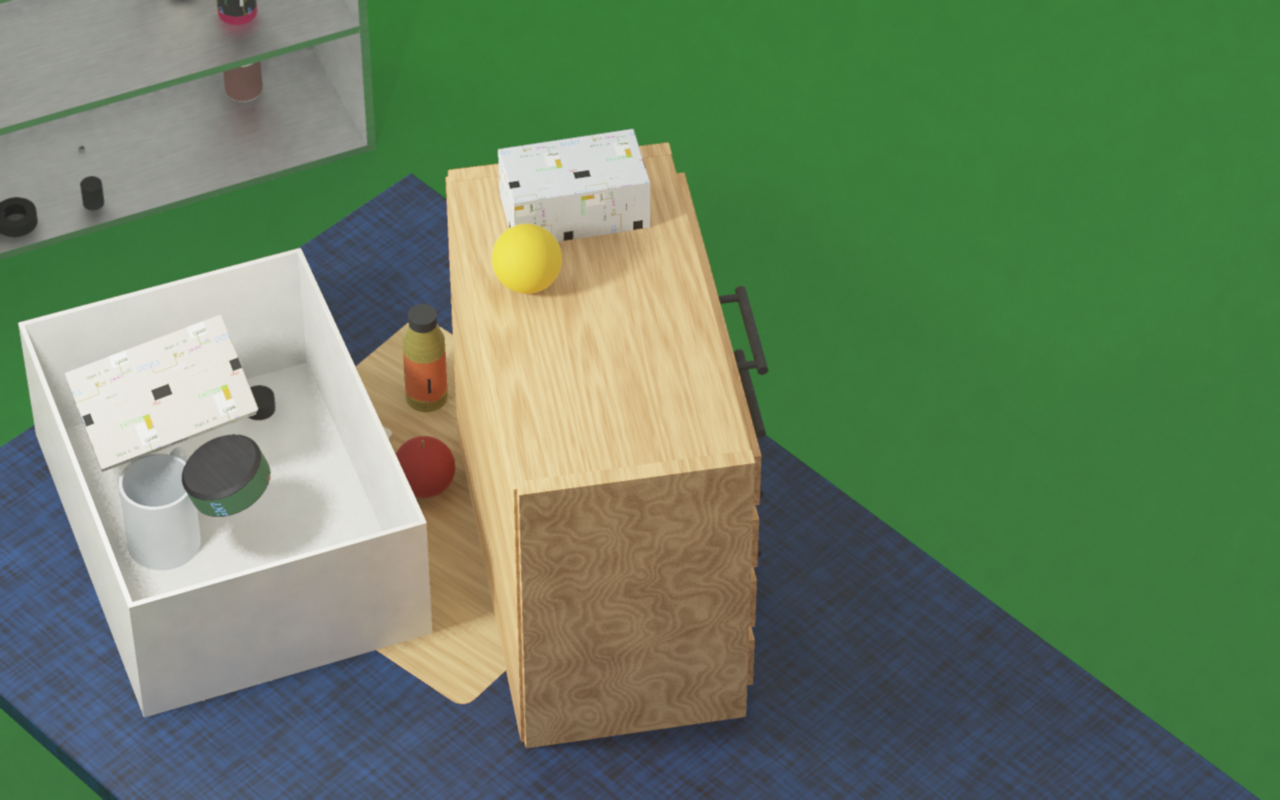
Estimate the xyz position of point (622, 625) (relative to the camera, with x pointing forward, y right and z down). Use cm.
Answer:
(392.0, -1.7, 21.5)

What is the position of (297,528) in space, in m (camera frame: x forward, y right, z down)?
(4.218, -0.351, 0.132)

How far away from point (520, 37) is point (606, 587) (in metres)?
2.152

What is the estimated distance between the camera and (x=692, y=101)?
5.816 meters

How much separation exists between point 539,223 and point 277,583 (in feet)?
1.417

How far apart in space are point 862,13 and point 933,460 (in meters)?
0.864

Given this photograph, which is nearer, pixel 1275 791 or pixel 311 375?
pixel 311 375

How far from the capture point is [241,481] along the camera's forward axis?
407.1 centimetres

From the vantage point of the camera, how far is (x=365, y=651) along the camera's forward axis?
13.487ft

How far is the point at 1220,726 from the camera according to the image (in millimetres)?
5067

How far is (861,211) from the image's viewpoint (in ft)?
18.600

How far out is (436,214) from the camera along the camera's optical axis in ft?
14.862

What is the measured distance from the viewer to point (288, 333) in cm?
433.3

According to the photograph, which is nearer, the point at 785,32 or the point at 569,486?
the point at 569,486

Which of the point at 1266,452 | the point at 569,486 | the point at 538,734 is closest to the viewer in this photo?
the point at 569,486

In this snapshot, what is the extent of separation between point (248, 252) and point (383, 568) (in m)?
1.650

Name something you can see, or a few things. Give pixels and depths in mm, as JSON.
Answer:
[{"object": "box", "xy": [577, 185], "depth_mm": 3935}]

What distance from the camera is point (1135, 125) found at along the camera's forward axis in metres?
5.786
